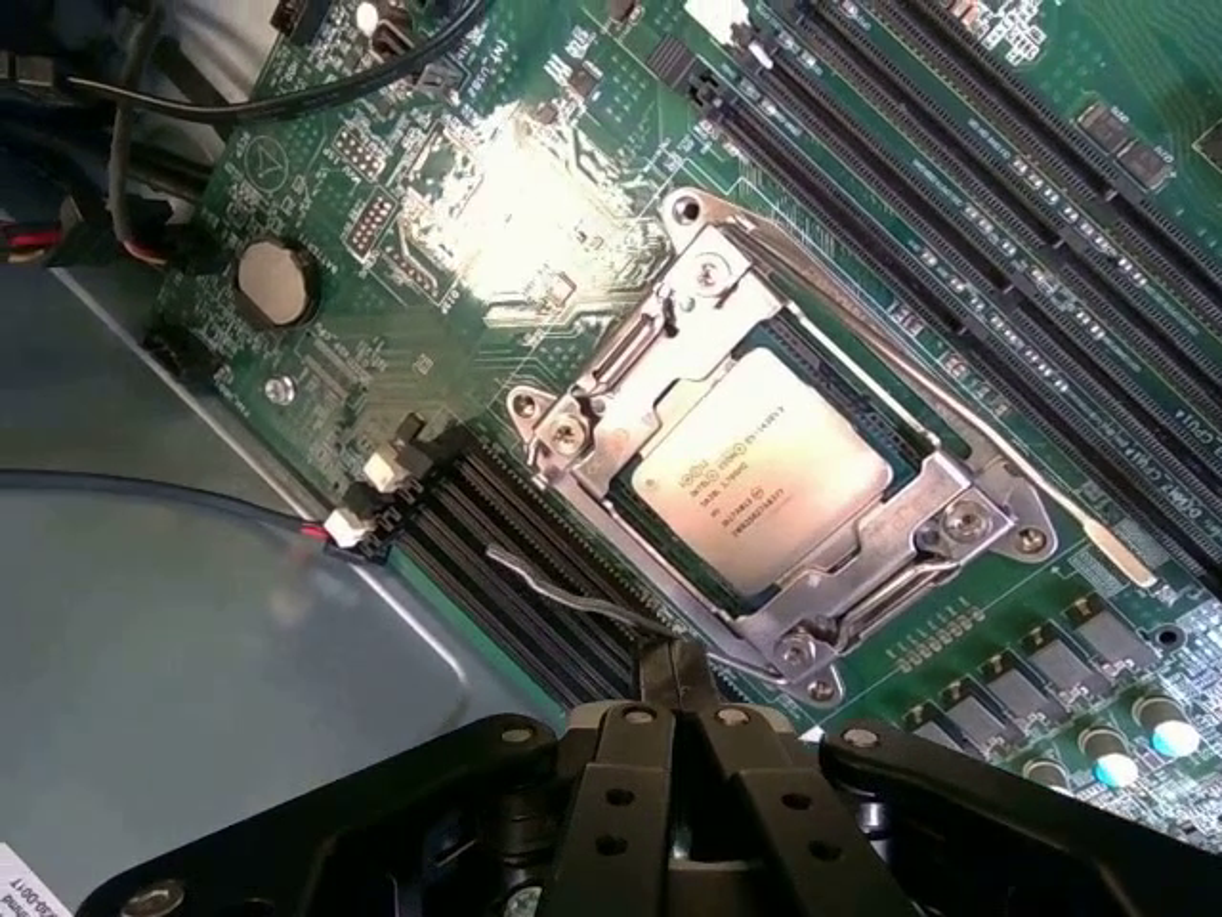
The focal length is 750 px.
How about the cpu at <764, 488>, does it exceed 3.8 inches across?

nope

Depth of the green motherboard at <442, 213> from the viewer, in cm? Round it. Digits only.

17

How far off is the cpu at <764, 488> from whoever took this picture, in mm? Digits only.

153

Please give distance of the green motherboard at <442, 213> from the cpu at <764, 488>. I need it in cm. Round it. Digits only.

9

